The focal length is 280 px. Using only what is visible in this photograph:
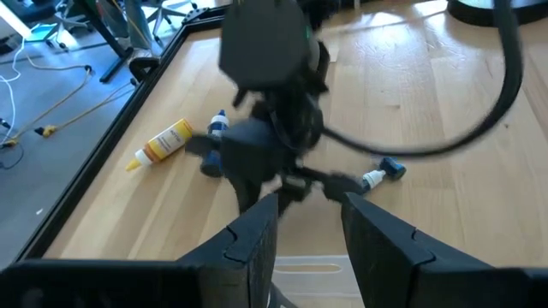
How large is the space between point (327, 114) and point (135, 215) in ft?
1.03

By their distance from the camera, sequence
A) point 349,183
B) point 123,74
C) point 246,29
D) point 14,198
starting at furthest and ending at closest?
point 123,74, point 14,198, point 349,183, point 246,29

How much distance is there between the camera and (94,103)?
2614mm

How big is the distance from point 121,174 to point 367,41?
48.3 cm

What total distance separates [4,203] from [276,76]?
108.09 inches

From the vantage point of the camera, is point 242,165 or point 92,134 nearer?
point 242,165

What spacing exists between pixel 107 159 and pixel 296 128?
0.41m

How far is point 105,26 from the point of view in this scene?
2.88 meters

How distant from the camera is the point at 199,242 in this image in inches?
13.35

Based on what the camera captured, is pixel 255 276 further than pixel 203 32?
No

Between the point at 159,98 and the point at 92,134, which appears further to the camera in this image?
the point at 92,134

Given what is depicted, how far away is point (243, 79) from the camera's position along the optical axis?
19.0cm

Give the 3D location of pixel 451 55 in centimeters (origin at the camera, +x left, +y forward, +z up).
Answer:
(-26.7, 41.8, 15.5)

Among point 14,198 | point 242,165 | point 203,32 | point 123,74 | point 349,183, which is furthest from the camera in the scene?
point 123,74

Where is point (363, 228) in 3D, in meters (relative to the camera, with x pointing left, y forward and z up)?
(-0.026, 0.082, -0.021)

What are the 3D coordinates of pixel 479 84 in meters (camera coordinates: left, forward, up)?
(-0.274, 0.370, 0.098)

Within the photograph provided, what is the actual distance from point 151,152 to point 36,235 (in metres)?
0.20

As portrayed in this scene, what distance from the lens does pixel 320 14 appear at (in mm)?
235

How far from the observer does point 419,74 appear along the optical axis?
0.41 m

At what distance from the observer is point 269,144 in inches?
8.47

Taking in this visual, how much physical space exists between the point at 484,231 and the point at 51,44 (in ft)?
17.59

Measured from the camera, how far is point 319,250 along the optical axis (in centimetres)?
29.5

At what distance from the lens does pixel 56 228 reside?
0.41 metres
